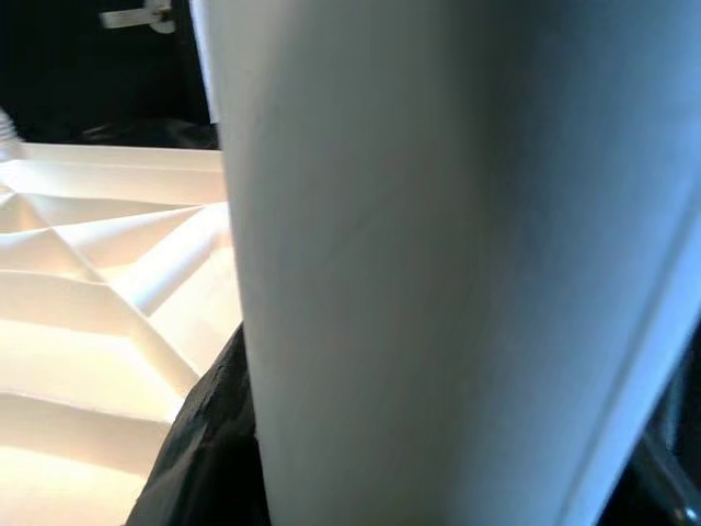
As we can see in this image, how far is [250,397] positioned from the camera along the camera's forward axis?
0.067 meters

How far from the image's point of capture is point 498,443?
0.057m

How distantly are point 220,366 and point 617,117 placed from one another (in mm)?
63

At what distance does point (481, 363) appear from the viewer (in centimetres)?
5.2

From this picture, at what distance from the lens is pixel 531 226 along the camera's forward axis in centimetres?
4.7

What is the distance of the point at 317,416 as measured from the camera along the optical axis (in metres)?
0.061

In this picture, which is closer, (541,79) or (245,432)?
(541,79)

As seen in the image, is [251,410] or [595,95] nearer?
[595,95]

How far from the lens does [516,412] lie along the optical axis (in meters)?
0.055

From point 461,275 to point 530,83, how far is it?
0.020 m

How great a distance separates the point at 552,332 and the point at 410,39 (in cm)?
3.6

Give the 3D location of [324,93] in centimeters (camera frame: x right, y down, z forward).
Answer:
(-0.3, -1.8, 4.7)

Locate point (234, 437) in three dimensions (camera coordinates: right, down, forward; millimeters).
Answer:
(-16, 26, 63)

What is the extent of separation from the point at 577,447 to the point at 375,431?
2.8cm

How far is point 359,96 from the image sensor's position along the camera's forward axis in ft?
0.150

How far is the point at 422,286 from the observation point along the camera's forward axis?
50 mm

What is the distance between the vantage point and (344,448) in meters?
0.061

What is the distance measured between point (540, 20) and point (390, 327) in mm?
35

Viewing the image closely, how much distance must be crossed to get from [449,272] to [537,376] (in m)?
0.018

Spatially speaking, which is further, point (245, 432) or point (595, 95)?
point (245, 432)

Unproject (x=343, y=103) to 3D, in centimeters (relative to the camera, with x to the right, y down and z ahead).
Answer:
(-0.1, -1.6, 4.7)
